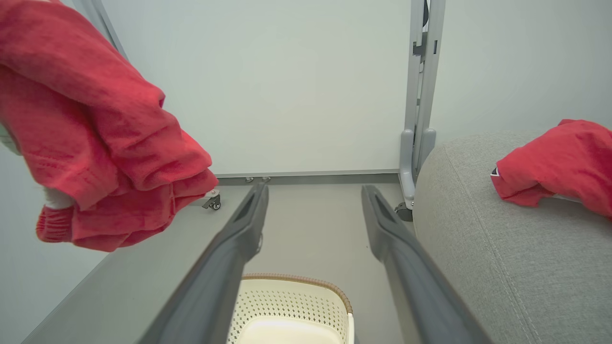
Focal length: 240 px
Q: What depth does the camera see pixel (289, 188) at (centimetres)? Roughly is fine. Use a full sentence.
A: In camera coordinates, pixel (289, 188) has a depth of 103 centimetres.
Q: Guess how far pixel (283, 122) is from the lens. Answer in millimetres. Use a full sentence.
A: The z-distance from the camera to pixel (283, 122) is 863 millimetres.
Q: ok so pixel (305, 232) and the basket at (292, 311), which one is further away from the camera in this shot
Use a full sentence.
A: When pixel (305, 232) and the basket at (292, 311) are compared by camera distance, the farther is pixel (305, 232).
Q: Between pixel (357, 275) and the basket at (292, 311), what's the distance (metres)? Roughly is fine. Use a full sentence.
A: Measured in 3D, the distance from pixel (357, 275) to the basket at (292, 311) is 0.20 metres.
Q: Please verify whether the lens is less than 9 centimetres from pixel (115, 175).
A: No
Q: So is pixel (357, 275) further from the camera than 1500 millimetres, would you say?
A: No
